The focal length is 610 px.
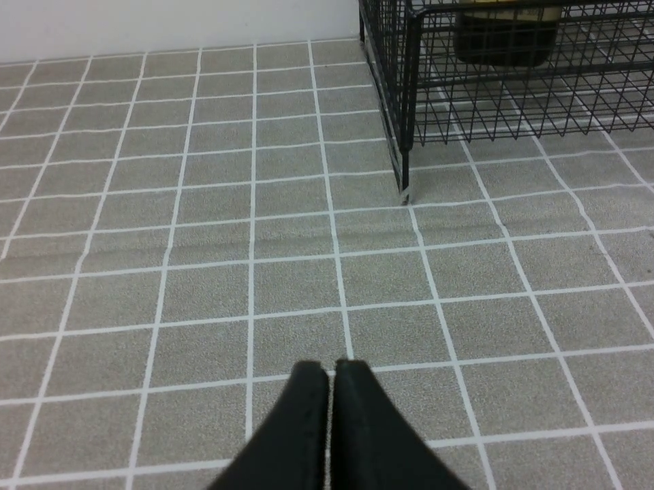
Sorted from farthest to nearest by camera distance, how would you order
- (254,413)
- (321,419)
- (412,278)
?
(412,278) → (254,413) → (321,419)

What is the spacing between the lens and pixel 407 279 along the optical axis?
0.328m

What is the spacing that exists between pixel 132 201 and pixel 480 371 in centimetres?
23.5

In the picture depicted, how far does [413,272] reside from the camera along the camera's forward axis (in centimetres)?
33.2

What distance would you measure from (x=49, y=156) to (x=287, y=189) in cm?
17.3

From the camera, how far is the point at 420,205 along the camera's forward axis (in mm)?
375

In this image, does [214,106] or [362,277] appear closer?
[362,277]

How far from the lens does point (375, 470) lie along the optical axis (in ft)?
0.251

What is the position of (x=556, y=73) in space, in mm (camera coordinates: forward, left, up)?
(400, -147, 110)

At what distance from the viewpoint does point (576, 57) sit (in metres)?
0.501

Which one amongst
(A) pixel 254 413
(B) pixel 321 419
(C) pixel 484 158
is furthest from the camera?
(C) pixel 484 158

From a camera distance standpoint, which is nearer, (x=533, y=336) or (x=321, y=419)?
(x=321, y=419)

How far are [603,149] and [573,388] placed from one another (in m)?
0.201

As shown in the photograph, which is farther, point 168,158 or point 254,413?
point 168,158

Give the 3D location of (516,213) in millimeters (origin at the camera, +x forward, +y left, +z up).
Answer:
(367, -112, 19)

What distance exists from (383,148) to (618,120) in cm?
16.9

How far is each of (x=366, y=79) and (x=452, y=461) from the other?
334mm

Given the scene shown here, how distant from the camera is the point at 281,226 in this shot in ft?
1.193

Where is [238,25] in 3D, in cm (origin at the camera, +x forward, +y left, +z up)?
(54.0, 7.8, 19.2)

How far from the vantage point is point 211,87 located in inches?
19.48

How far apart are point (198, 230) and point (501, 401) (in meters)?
0.195

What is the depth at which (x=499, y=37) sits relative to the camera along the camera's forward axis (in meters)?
0.403

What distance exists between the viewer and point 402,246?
0.347m
